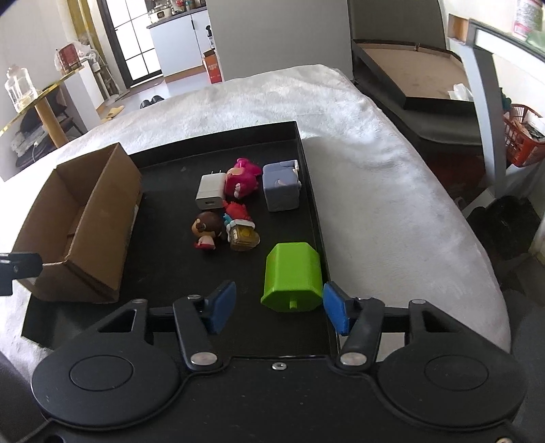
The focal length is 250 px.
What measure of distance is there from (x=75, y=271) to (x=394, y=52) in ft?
2.88

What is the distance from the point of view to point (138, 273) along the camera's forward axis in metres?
0.27

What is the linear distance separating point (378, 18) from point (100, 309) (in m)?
0.96

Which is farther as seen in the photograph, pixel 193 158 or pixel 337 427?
pixel 193 158

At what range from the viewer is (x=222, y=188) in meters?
0.31

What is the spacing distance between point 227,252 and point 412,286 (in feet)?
0.64

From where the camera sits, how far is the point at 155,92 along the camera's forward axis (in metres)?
2.14

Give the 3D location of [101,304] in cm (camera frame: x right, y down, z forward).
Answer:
(-21.2, 9.4, 23.8)

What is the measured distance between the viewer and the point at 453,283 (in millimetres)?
208

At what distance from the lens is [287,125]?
366mm

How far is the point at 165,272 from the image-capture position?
0.867 feet

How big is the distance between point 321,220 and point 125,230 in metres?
0.24

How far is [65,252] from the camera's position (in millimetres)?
291

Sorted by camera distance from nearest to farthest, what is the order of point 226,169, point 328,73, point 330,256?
1. point 330,256
2. point 226,169
3. point 328,73

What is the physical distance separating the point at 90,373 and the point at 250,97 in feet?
1.97

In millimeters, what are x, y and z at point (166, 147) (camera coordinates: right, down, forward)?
(-186, -128, 378)

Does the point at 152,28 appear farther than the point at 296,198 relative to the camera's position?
Yes

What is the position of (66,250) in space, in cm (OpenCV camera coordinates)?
(-33.3, 4.0, 29.2)

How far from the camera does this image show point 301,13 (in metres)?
1.12

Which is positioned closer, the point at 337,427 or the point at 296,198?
the point at 337,427

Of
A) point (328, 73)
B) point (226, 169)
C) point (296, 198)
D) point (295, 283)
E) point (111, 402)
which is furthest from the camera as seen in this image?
point (328, 73)

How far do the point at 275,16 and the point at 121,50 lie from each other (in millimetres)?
2337

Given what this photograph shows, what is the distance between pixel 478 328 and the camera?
6.90 inches
